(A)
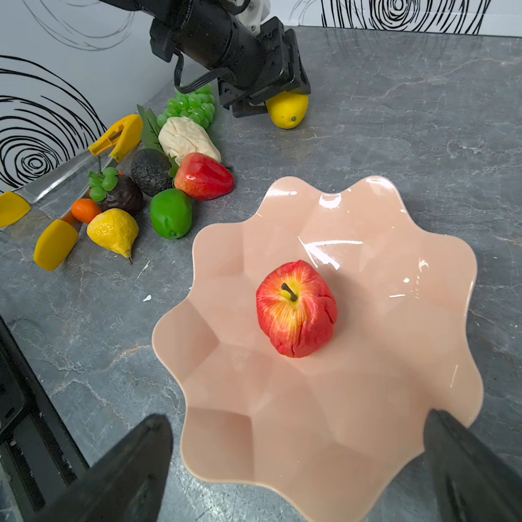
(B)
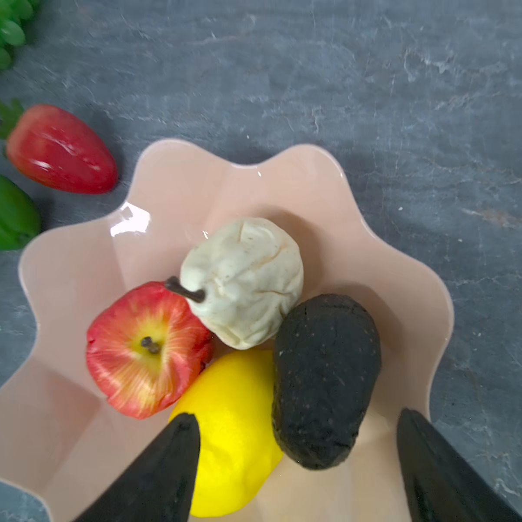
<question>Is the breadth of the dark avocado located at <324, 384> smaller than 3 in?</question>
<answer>yes</answer>
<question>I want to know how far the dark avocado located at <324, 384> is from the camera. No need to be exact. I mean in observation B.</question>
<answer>5 in</answer>
